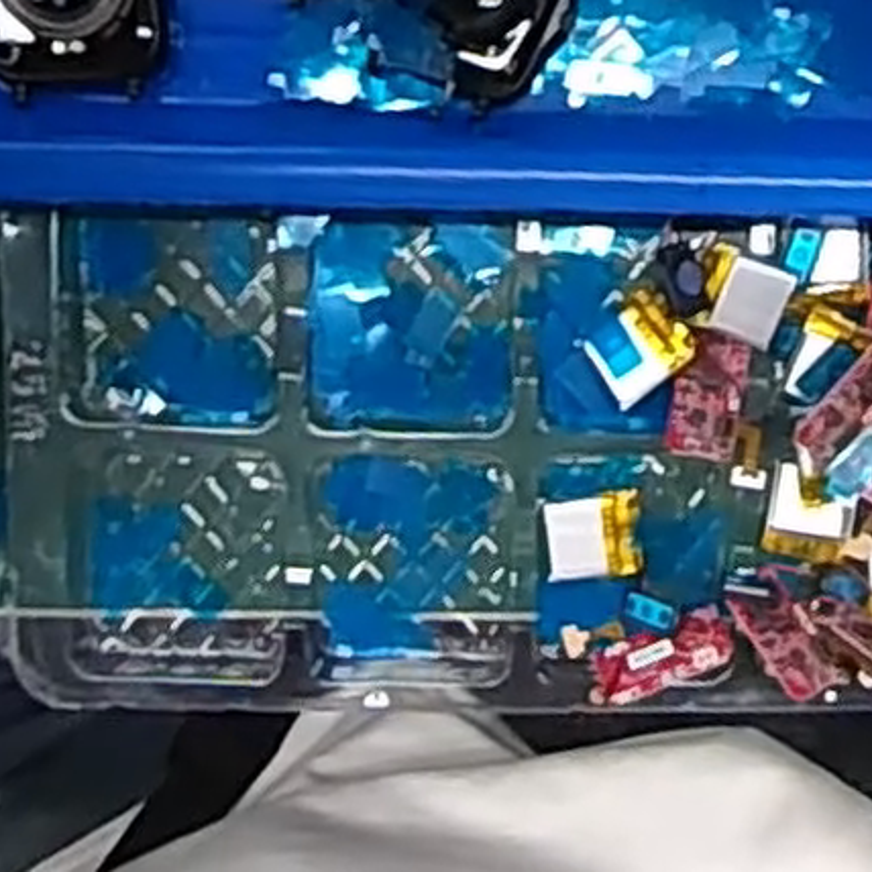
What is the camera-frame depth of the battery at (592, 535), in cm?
32.0
